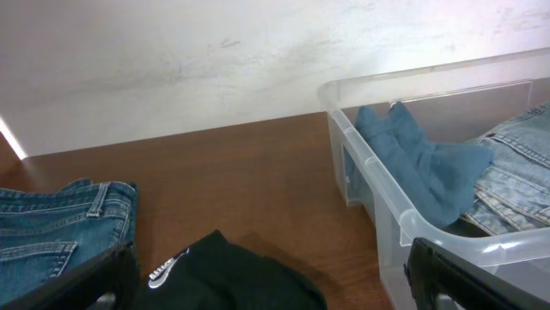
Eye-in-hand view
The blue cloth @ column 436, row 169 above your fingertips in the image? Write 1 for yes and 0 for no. 1
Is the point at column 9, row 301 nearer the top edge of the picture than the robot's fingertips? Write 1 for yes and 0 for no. 0
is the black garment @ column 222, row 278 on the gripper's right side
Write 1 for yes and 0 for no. 0
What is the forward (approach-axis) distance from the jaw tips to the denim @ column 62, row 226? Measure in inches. roughly 7.4 in
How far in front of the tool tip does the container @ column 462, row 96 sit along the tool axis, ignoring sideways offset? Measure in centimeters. roughly 28.8 cm
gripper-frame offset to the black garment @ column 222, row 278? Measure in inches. 1.8 in left, 5.0 in down and 3.8 in forward
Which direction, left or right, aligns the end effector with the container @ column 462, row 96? right
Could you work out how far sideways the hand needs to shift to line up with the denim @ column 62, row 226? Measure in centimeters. 25.6 cm left
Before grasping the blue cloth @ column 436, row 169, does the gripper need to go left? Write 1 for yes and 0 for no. 0
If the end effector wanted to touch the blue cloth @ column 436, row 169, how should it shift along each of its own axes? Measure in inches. 6.7 in right, 2.7 in down and 7.4 in forward
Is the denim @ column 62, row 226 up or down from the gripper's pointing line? down
